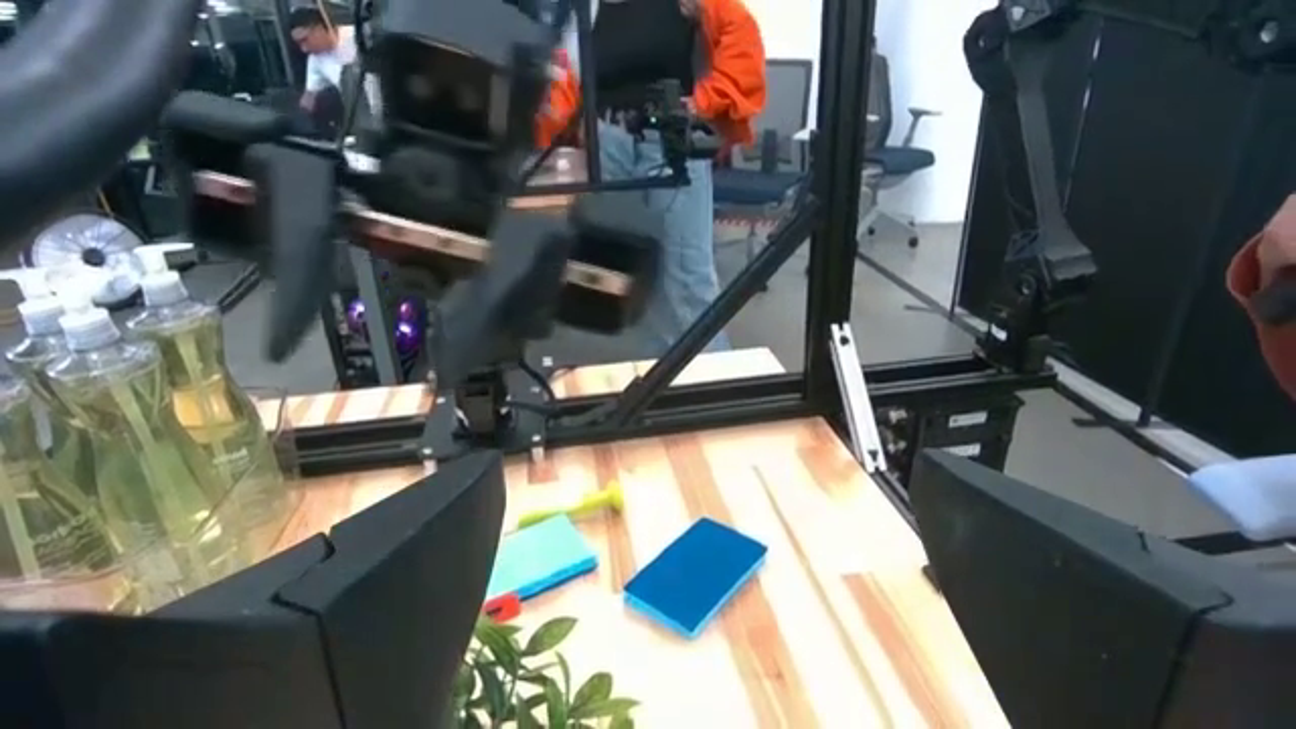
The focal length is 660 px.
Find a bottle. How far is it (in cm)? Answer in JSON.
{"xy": [177, 322], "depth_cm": 48.2}
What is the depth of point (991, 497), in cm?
8.6
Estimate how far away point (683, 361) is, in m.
0.663
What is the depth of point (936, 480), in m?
0.099
